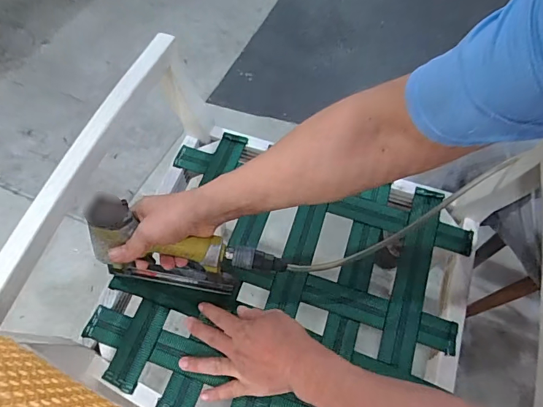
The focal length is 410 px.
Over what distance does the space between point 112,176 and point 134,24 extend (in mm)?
809

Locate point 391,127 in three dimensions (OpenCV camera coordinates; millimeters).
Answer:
(117, -74, 410)

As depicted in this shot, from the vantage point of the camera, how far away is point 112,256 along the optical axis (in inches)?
19.84

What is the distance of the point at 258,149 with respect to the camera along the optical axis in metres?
0.740

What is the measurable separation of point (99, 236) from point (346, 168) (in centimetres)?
30.9

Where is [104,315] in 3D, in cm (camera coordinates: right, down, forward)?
(-23.6, 15.9, 57.3)

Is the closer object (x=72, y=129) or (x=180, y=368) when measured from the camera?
(x=180, y=368)

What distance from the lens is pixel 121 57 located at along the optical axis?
1541mm

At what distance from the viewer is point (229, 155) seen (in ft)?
2.377

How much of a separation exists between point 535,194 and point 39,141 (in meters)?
1.300

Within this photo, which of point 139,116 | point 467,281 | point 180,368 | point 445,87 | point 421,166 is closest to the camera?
point 445,87

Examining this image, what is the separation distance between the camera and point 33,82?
139.1cm

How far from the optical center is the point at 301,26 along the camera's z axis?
1.586 meters

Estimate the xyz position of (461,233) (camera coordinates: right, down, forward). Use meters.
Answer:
(0.295, 0.047, 0.656)

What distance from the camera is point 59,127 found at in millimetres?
1299

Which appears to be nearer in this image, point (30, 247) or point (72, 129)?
point (30, 247)

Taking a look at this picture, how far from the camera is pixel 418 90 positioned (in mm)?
372

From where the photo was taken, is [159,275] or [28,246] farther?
[159,275]

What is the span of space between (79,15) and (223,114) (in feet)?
2.627

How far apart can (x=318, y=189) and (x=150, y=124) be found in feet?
3.243

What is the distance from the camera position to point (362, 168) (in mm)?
434

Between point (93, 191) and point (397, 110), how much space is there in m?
1.009

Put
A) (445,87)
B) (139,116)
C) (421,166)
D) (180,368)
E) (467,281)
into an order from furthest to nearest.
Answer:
1. (139,116)
2. (467,281)
3. (180,368)
4. (421,166)
5. (445,87)
